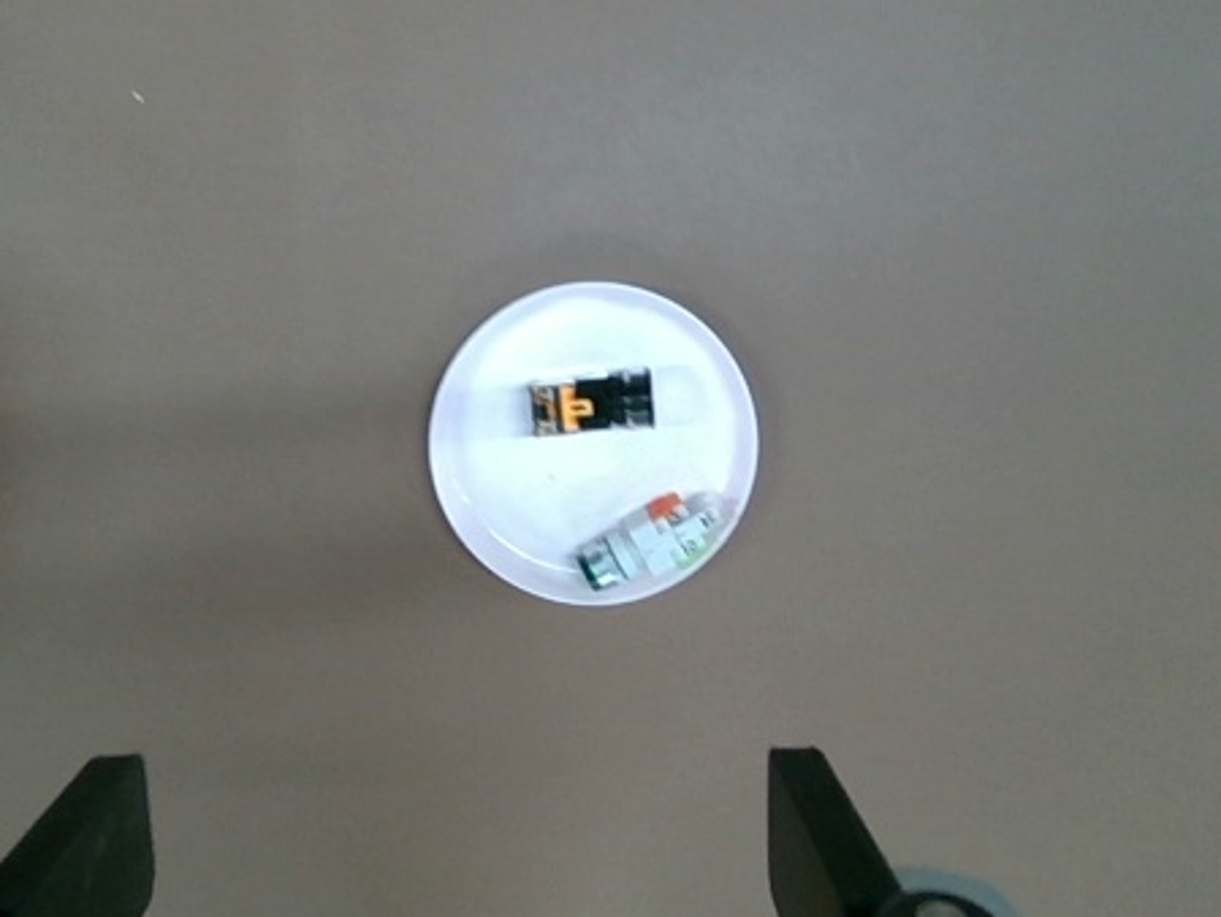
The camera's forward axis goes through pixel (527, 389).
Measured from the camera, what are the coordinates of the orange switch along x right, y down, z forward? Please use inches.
(1.4, 0.3, 22.5)
